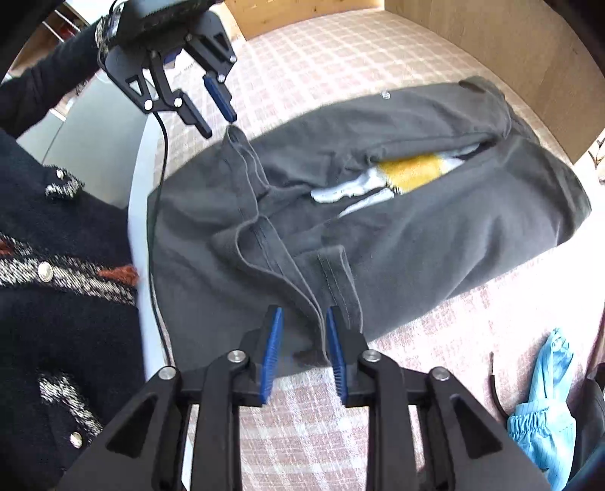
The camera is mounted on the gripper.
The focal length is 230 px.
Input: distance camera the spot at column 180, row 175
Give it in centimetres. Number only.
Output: 24.5
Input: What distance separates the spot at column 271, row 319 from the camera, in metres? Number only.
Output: 0.104
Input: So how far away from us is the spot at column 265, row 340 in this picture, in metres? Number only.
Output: 0.087
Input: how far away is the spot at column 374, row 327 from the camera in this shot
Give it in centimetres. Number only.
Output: 16.7
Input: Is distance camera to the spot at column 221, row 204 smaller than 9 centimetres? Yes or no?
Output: no
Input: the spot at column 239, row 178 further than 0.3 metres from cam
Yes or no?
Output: no
